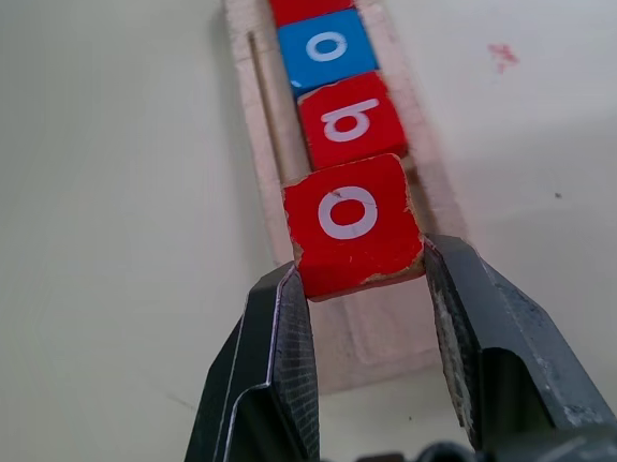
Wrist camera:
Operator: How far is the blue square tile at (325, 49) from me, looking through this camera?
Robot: 14.9 centimeters
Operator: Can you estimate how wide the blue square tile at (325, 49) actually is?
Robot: 3.1 centimeters
